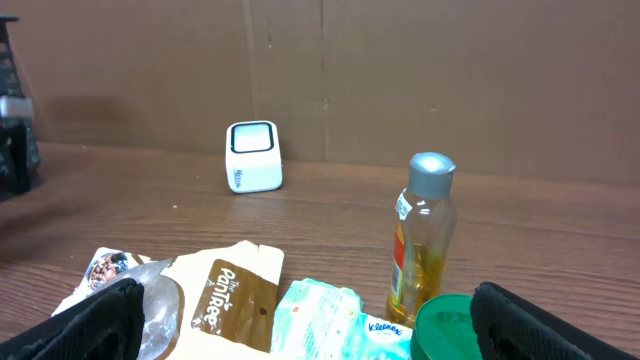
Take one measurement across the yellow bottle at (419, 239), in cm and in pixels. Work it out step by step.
Real size: about 4.0 cm
Endpoints: (395, 237), (449, 242)
Size in pixels = sqrt((449 - 395)^2 + (242 - 237)^2) = 54 px
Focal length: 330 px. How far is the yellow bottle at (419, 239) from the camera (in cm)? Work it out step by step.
Distance from the camera = focal length * real size / size in pixels = 330 * 4.0 / 54 = 24.4 cm
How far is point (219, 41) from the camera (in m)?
0.612
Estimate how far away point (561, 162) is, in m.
0.538
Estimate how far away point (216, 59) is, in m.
0.630
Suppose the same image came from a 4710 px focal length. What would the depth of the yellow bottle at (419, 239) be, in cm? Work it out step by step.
Distance from the camera = focal length * real size / size in pixels = 4710 * 4.0 / 54 = 348.9 cm
